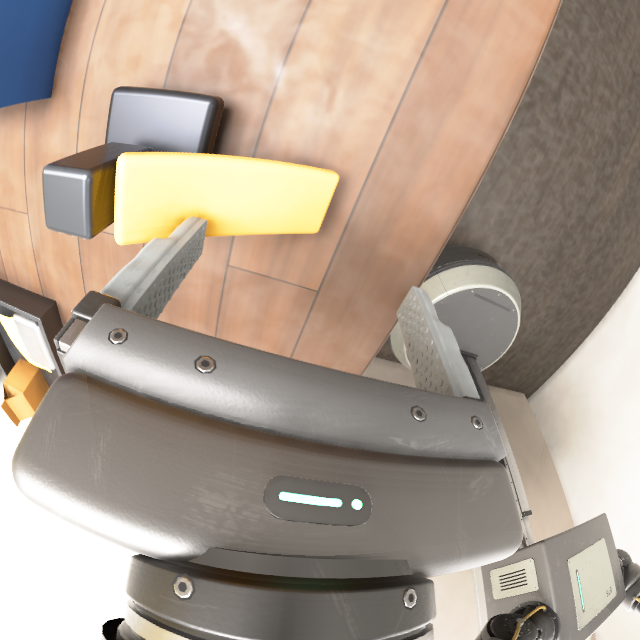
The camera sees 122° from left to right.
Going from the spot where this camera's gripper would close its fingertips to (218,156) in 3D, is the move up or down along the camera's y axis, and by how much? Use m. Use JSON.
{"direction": "up", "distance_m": 0.051}

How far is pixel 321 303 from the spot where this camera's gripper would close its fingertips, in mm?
112

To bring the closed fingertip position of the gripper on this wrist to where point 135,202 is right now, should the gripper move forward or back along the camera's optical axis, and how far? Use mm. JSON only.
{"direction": "back", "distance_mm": 42}

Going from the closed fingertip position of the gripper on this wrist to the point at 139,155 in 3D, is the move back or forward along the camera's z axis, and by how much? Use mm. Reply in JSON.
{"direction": "back", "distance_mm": 53}

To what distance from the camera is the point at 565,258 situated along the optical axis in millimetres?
1047

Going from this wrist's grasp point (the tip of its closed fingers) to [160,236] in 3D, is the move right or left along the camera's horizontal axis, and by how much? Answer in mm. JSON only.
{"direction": "left", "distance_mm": 72}

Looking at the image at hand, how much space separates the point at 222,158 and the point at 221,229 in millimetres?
39

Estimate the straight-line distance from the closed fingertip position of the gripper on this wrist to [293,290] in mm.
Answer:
105

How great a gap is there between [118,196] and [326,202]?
0.123 m

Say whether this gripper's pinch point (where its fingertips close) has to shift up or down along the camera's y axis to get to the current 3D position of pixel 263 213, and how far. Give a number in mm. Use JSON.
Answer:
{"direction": "up", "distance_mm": 33}

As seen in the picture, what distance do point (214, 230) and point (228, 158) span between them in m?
0.039

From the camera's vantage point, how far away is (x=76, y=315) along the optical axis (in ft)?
0.209

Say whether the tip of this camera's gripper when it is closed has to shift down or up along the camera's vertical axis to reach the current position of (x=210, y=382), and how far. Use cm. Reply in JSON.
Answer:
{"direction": "down", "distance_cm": 3.9}

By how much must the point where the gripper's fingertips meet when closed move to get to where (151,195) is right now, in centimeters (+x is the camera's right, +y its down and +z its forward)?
(-7.0, -2.9, -3.9)

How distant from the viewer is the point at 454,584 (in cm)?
66.7

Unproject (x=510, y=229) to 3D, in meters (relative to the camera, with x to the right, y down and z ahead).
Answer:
(0.760, -0.361, 0.994)

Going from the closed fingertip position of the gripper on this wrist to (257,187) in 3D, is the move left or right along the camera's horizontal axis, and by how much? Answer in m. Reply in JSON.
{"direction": "left", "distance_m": 0.027}

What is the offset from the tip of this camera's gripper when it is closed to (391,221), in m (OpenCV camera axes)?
(0.059, -0.047, 0.062)

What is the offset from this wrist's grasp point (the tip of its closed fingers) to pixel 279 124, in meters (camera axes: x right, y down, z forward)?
(-0.021, -0.103, 0.019)

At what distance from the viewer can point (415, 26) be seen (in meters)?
0.120
